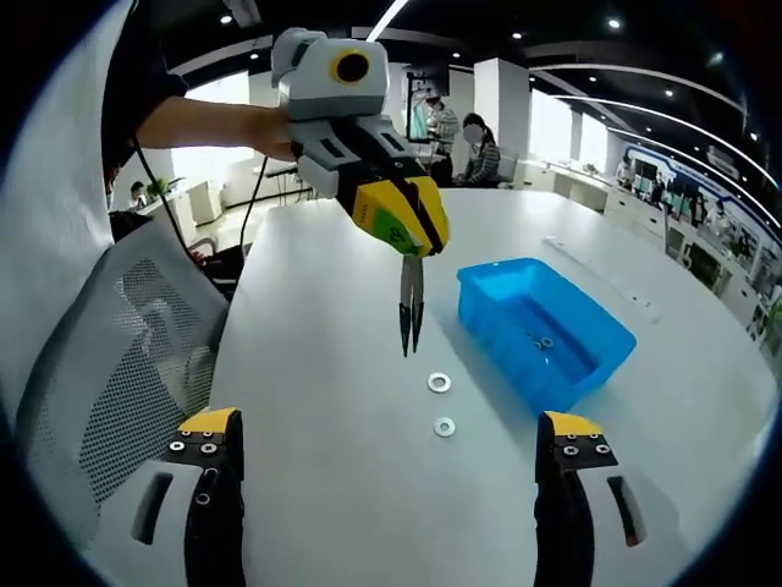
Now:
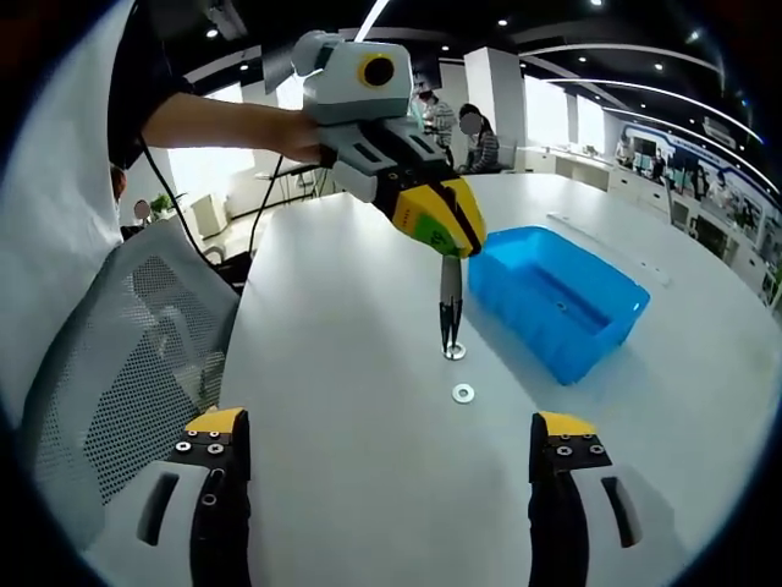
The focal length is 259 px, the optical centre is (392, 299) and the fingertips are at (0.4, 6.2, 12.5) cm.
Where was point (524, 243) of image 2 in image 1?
[518, 275]
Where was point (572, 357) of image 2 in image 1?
[554, 397]
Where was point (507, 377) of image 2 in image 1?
[490, 415]
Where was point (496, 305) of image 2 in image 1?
[485, 338]
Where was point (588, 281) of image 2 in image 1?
[577, 320]
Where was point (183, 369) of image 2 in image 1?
[171, 375]
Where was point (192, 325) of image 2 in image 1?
[182, 331]
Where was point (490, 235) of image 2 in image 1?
[484, 265]
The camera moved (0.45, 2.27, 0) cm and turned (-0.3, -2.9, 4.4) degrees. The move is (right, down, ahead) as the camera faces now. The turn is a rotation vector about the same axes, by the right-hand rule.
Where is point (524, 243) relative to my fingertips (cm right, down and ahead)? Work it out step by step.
Same point in image 1: (518, 275)
Lens distortion: too large to triangulate
Estimated depth ~ 27.1 cm
Right of the camera ~ 15.6 cm
Down from the camera ~ -6.5 cm
From the fingertips = (right, down, depth) - fingertips = (15.6, -6.5, 27.1) - (0.4, 6.2, 12.5) = (15.2, -12.7, 14.6) cm
Between the fingers? no
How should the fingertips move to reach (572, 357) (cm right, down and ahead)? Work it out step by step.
Same point in image 1: (554, 397)
Lens distortion: too large to triangulate
Estimated depth ~ 14.2 cm
Right of the camera ~ 12.3 cm
Down from the camera ~ 4.0 cm
From the fingertips = (right, down, depth) - fingertips = (12.3, 4.0, 14.2) - (0.4, 6.2, 12.5) = (11.9, -2.2, 1.7) cm
Between the fingers? no
